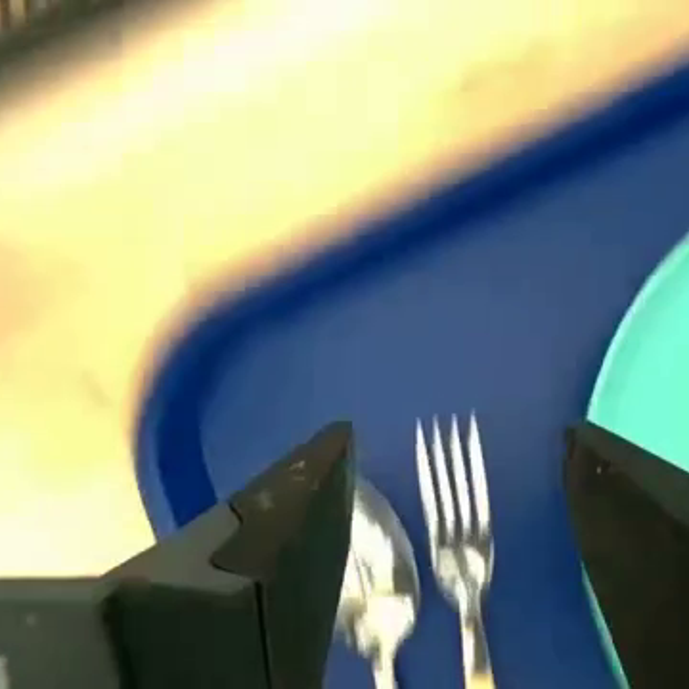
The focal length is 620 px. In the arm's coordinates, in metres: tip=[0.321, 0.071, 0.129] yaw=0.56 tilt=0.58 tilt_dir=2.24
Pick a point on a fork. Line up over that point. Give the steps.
Fork: at (452, 502)
Where the gripper would land: (455, 479)
Error right in the picture ~ -0.002 m
Error up in the picture ~ -0.008 m
Picture right, in the arm's axes = (cos(yaw), sin(yaw)) = (cos(0.56), sin(0.56)) = (0.847, 0.531)
Picture up, in the arm's axes = (-sin(yaw), cos(yaw)) = (-0.531, 0.847)
Move = error right * picture right + error up * picture up = -0.002 * (0.847, 0.531) + (-0.008) * (-0.531, 0.847) = (0.003, -0.008) m
Goal = tip + move = (0.321, 0.071) + (0.003, -0.008) = (0.324, 0.063) m
Length of the move = sqrt(0.003**2 + (-0.008)**2) = 0.009 m
Lined up before moving (within 0.02 m)? 0.009 < 0.02, so yes
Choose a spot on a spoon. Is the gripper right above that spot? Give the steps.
Spoon: at (374, 563)
Where the gripper would land: (455, 479)
Error right in the picture ~ -0.031 m
Error up in the picture ~ -0.031 m
Picture right, in the arm's axes = (cos(yaw), sin(yaw)) = (cos(0.56), sin(0.56)) = (0.847, 0.531)
Picture up, in the arm's axes = (-sin(yaw), cos(yaw)) = (-0.531, 0.847)
Move = error right * picture right + error up * picture up = -0.031 * (0.847, 0.531) + (-0.031) * (-0.531, 0.847) = (-0.010, -0.043) m
Goal = tip + move = (0.321, 0.071) + (-0.010, -0.043) = (0.311, 0.028) m
Length of the move = sqrt((-0.010)**2 + (-0.043)**2) = 0.044 m
Lined up (within 0.02 m)? 0.044 >= 0.02, so no
